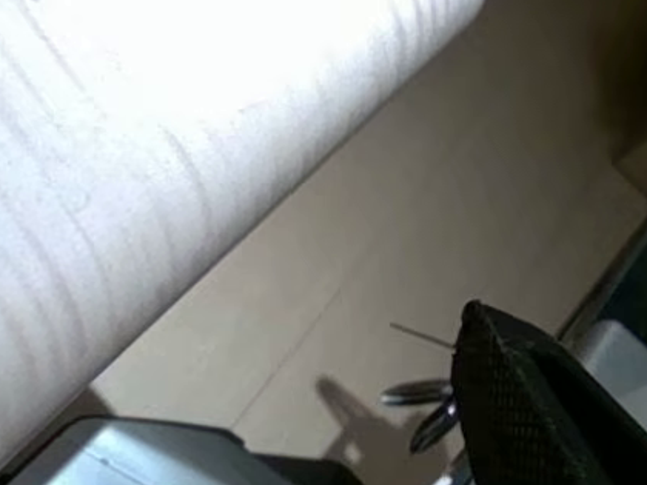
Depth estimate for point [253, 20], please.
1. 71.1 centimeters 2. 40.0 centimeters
2. 40.0 centimeters
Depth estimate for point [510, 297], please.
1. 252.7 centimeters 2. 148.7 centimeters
2. 148.7 centimeters
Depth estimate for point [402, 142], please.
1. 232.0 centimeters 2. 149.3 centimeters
2. 149.3 centimeters
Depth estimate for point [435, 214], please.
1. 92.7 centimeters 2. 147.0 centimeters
2. 147.0 centimeters
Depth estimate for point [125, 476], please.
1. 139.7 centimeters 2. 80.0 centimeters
2. 80.0 centimeters
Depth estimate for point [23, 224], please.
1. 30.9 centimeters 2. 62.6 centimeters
1. 30.9 centimeters
